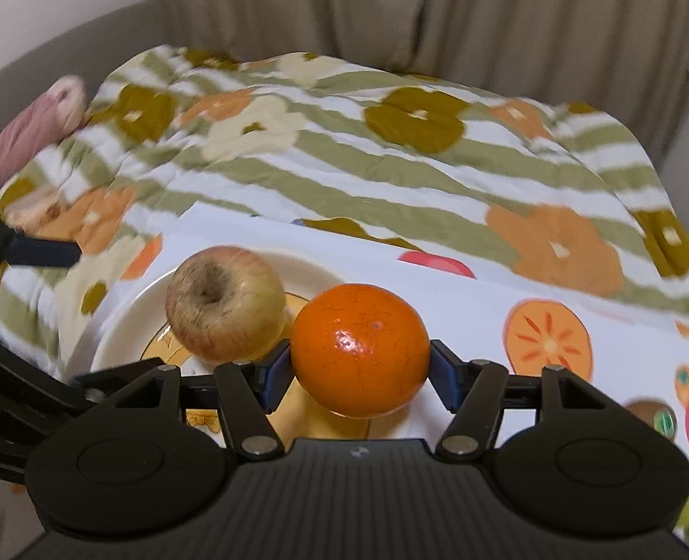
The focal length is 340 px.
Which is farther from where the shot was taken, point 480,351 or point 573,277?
point 573,277

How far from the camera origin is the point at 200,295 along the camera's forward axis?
0.573 ft

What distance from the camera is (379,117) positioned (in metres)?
0.763

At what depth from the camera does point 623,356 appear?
21.0 centimetres

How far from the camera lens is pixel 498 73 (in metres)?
0.941

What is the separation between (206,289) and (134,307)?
0.080m

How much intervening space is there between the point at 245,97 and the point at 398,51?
0.491 m

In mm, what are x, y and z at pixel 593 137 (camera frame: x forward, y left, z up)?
(710, -699, 396)

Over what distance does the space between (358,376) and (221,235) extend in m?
0.225

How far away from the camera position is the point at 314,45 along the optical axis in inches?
39.79

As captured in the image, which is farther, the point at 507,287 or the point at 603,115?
the point at 603,115

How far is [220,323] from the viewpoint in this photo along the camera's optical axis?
0.558ft

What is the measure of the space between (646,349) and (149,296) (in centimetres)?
41.0

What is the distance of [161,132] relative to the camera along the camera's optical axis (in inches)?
30.64

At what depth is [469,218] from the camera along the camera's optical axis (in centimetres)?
55.6

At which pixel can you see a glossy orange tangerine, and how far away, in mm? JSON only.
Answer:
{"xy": [360, 350], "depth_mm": 117}

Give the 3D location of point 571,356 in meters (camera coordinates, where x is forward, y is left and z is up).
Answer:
(0.215, -0.173, -0.061)

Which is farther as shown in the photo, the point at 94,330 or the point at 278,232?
the point at 278,232
